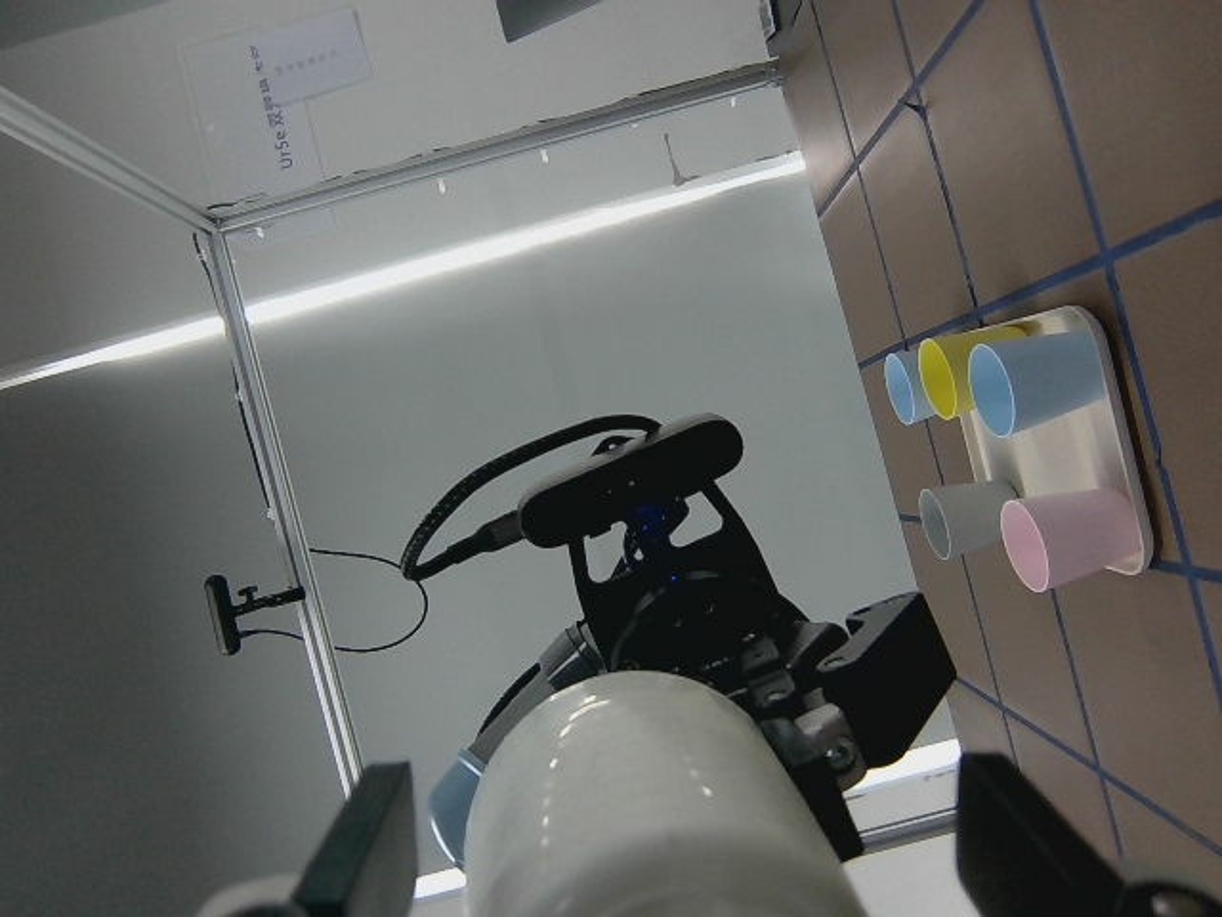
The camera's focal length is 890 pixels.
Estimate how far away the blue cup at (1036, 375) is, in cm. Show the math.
True size ≈ 6.6 cm
Edge pixels: (1030, 336), (1044, 421)
Size in pixels = √((1044 - 1030)² + (421 - 336)²) = 86 px
Depth = focal length × true size / size in pixels = 890 × 6.6 / 86 = 68.3 cm
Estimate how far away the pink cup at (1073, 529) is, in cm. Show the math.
True size ≈ 10.1 cm
Edge pixels: (1007, 552), (1133, 510)
Size in pixels = √((1133 - 1007)² + (552 - 510)²) = 133 px
Depth = focal length × true size / size in pixels = 890 × 10.1 / 133 = 67.6 cm
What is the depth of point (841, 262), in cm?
130.9
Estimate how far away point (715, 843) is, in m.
0.13
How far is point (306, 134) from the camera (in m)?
2.66
